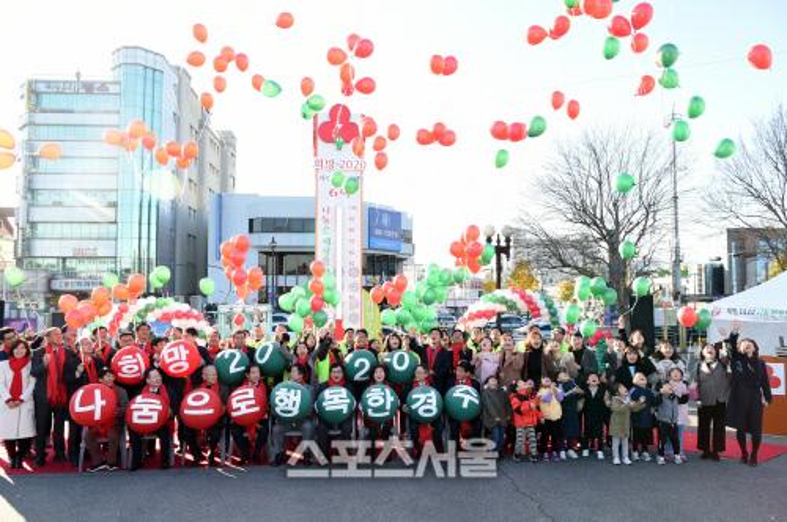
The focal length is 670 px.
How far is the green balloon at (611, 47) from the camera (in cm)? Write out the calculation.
Opposite edges: (610, 36), (610, 59)
Actual span ≈ 35.3 cm
Span in the image = 59 - 36 = 23 px
Depth = focal length × actual span / span in the image = 670 × 35.3 / 23 = 1028.3 cm
